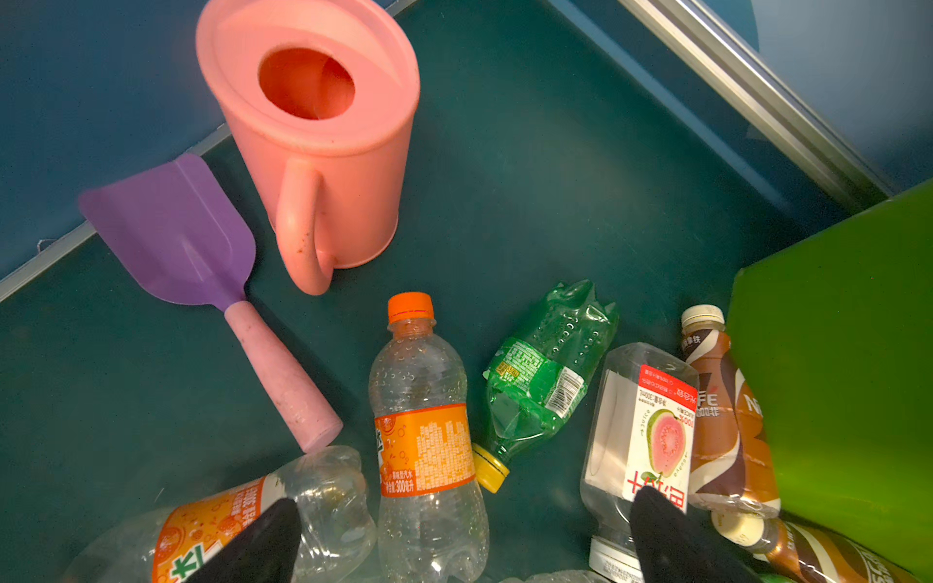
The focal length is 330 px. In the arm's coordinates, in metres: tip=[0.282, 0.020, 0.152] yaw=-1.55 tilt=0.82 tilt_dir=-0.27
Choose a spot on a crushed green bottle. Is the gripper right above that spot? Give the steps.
Crushed green bottle: at (545, 361)
Going straight down, the gripper lands at: (409, 479)
Gap right in the image ≈ 0.097 m
Gap up in the image ≈ 0.067 m
Image right, in the arm's axes = (cos(yaw), sin(yaw)) = (cos(-1.55), sin(-1.55)) = (0.021, -1.000)
Image up, in the arm's axes = (-sin(yaw), cos(yaw)) = (1.000, 0.021)
Move = gap right × image right + gap up × image up = 0.097 × (0.021, -1.000) + 0.067 × (1.000, 0.021) = (0.069, -0.096) m
New position = tip + move = (0.282, 0.020) + (0.069, -0.096) = (0.351, -0.076) m
Distance to move = √(0.069² + (-0.096)²) = 0.118 m
Lined up (within 0.02 m)? 0.118 ≥ 0.02, so no
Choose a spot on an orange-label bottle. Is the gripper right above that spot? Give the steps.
Orange-label bottle: at (423, 440)
Going straight down, the gripper lands at: (409, 479)
Gap right in the image ≈ 0.006 m
Gap up in the image ≈ 0.018 m
Image right, in the arm's axes = (cos(yaw), sin(yaw)) = (cos(-1.55), sin(-1.55)) = (0.021, -1.000)
Image up, in the arm's axes = (-sin(yaw), cos(yaw)) = (1.000, 0.021)
Move = gap right × image right + gap up × image up = 0.006 × (0.021, -1.000) + 0.018 × (1.000, 0.021) = (0.018, -0.006) m
New position = tip + move = (0.282, 0.020) + (0.018, -0.006) = (0.300, 0.014) m
Distance to move = √(0.018² + (-0.006)²) = 0.019 m
Lined up (within 0.02 m)? 0.019 < 0.02, so yes
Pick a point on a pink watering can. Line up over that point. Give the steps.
Pink watering can: at (309, 67)
Going straight down, the gripper lands at: (409, 479)
Gap right in the image ≈ -0.065 m
Gap up in the image ≈ 0.181 m
Image right, in the arm's axes = (cos(yaw), sin(yaw)) = (cos(-1.55), sin(-1.55)) = (0.021, -1.000)
Image up, in the arm's axes = (-sin(yaw), cos(yaw)) = (1.000, 0.021)
Move = gap right × image right + gap up × image up = -0.065 × (0.021, -1.000) + 0.181 × (1.000, 0.021) = (0.180, 0.069) m
New position = tip + move = (0.282, 0.020) + (0.180, 0.069) = (0.462, 0.089) m
Distance to move = √(0.180² + 0.069²) = 0.193 m
Already lined up (within 0.02 m)? 0.193 ≥ 0.02, so no
